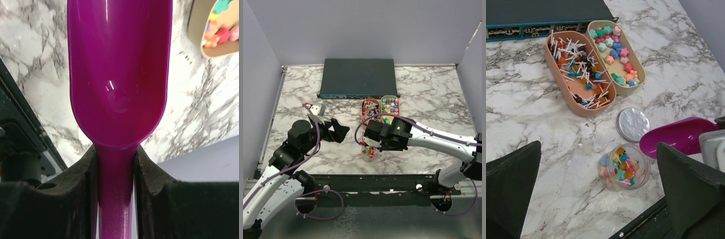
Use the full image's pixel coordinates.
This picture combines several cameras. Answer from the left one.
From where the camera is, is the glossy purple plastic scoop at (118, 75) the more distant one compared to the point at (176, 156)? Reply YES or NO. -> NO.
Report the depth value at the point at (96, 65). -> 12.3 cm.
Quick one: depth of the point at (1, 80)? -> 25.8 cm.
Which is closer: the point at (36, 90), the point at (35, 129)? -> The point at (36, 90).
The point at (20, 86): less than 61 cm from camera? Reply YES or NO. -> YES.
